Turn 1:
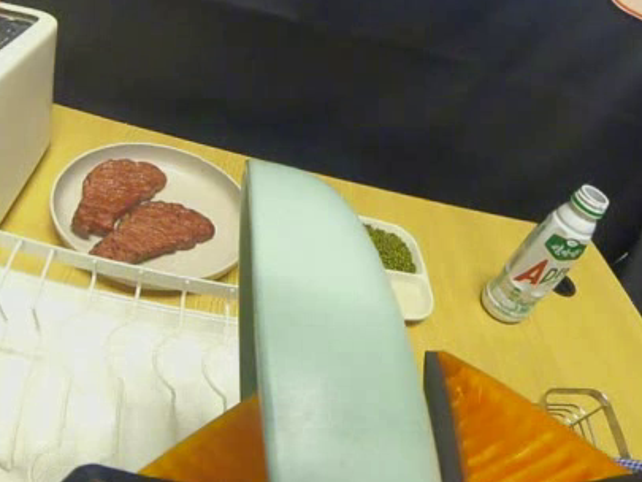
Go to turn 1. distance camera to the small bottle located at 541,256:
47 centimeters
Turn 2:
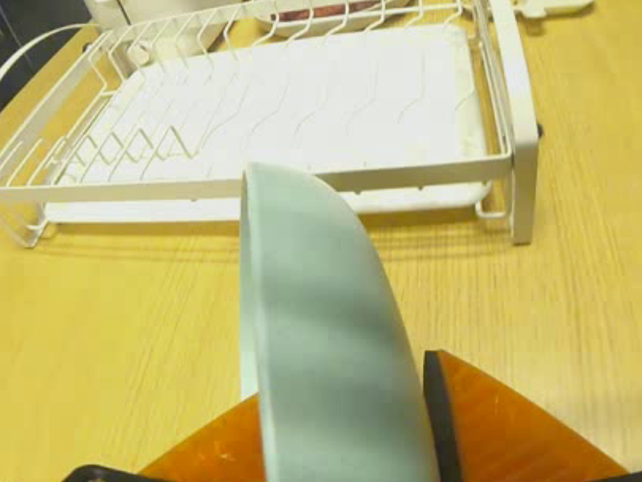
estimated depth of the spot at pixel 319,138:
38 centimeters
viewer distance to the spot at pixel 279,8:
43 centimeters
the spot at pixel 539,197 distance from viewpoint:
29 centimeters
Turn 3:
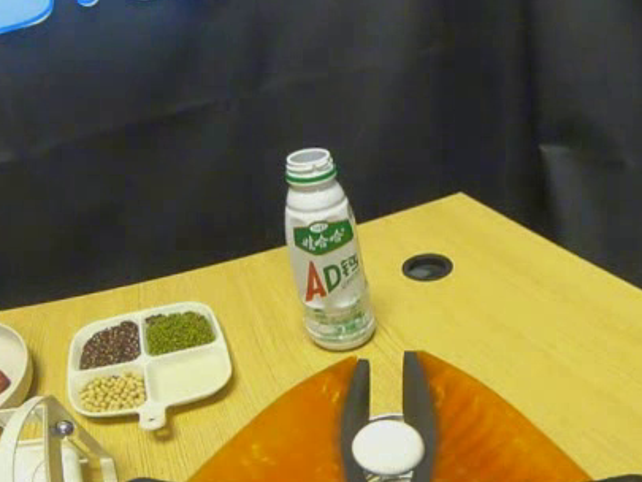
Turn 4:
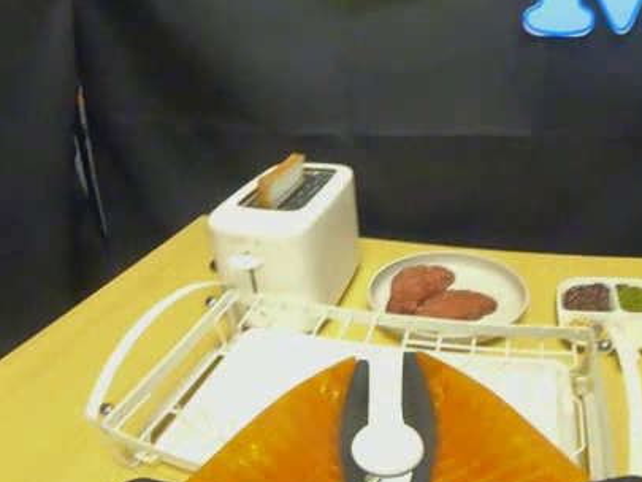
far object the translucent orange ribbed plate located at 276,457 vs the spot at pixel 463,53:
the spot at pixel 463,53
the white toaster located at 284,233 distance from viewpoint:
52 centimeters
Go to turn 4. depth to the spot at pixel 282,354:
53 centimeters
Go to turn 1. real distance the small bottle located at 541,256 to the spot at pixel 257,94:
44 centimeters
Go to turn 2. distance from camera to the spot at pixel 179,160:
40 centimeters
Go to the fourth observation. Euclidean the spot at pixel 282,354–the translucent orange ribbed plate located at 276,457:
44 centimeters
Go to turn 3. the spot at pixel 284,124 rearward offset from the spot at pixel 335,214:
36 centimeters
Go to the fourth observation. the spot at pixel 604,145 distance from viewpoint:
72 centimeters
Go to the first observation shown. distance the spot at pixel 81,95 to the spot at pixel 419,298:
53 centimeters
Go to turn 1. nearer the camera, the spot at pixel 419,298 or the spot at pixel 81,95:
the spot at pixel 419,298
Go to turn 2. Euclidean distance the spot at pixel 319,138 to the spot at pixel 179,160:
12 centimeters
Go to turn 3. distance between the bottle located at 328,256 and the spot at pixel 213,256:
40 centimeters
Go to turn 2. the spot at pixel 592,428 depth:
20 centimeters
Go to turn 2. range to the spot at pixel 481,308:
25 centimeters
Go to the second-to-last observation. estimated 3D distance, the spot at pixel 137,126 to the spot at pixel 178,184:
11 centimeters
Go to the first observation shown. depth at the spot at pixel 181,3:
58 centimeters
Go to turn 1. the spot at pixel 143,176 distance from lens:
52 centimeters
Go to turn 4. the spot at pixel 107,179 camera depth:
100 centimeters
